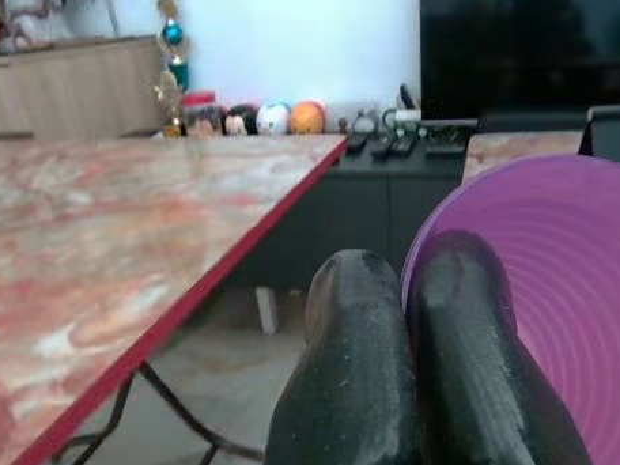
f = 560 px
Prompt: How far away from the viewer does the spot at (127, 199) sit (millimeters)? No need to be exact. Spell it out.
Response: seven hundred seventy-six millimetres

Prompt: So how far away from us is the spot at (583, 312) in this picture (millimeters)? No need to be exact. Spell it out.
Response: one hundred thirty-six millimetres

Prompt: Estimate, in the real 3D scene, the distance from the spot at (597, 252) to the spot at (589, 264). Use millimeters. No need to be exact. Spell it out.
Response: four millimetres

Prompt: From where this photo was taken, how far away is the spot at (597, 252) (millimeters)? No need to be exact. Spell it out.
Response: one hundred twenty-eight millimetres

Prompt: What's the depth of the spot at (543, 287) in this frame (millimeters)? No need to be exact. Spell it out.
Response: one hundred forty-one millimetres

